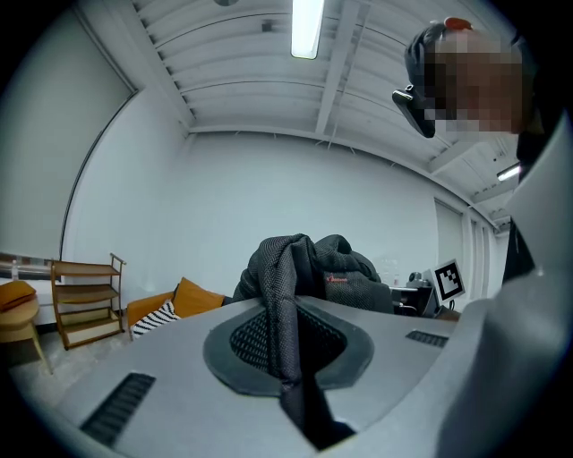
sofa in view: True
